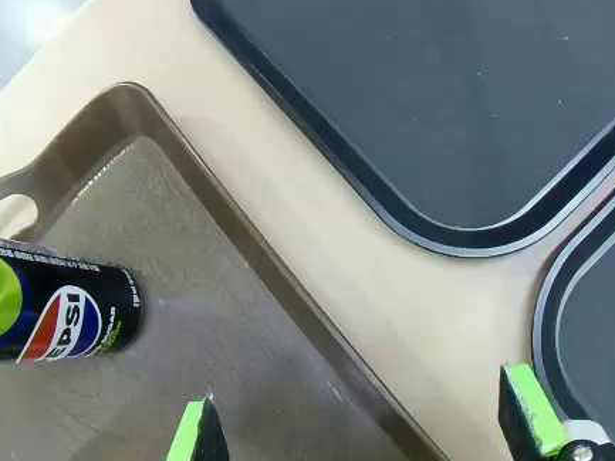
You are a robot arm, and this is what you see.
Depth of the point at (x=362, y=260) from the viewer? approx. 24.7 cm
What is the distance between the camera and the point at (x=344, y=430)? approx. 23.4 cm
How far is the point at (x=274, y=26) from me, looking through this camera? approx. 27.4 cm
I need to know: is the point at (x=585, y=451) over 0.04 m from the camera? yes
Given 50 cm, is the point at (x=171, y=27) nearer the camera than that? yes
